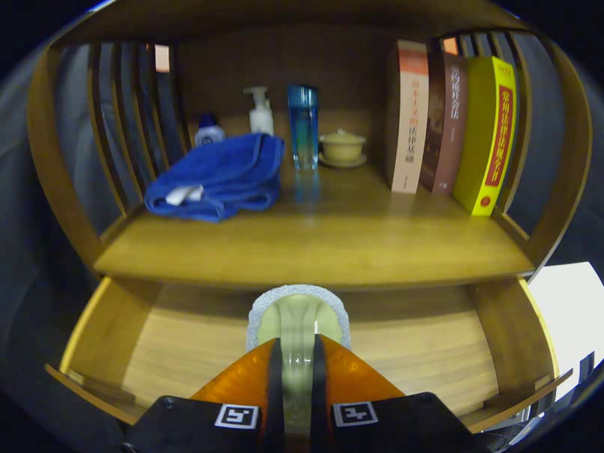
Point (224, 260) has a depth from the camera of 0.257 m.
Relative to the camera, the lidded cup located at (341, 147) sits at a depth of 0.451 m.
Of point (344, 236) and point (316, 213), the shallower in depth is point (344, 236).
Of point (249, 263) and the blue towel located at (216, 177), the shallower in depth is point (249, 263).
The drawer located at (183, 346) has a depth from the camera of 0.290 m.
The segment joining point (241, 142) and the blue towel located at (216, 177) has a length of 0.095 m.
